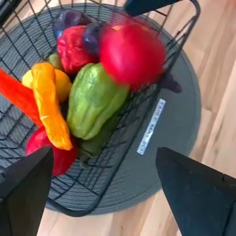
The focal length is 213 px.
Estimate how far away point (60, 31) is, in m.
0.333
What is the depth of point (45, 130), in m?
0.269
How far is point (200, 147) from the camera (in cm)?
32.3
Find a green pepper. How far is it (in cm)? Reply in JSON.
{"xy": [95, 98], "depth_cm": 25.1}
